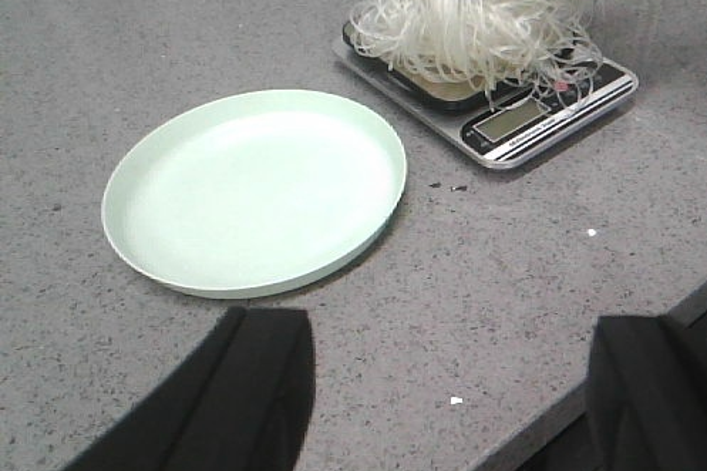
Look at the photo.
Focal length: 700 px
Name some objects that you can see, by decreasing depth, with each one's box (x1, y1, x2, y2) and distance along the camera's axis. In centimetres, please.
digital kitchen scale: [333, 34, 639, 169], 45.9 cm
light green plate: [101, 90, 407, 299], 44.3 cm

